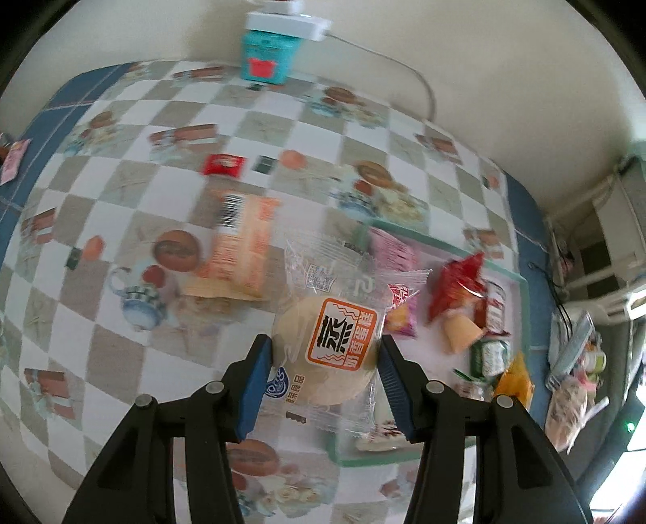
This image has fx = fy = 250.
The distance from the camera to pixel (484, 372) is twenty-three centimetres.
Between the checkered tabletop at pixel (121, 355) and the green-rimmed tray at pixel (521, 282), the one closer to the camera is the checkered tabletop.
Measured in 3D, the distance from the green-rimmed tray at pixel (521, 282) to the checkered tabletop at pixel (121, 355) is fifty-one centimetres.
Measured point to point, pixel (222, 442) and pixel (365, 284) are nine centimetres apart.
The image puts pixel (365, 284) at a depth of eleven centimetres.
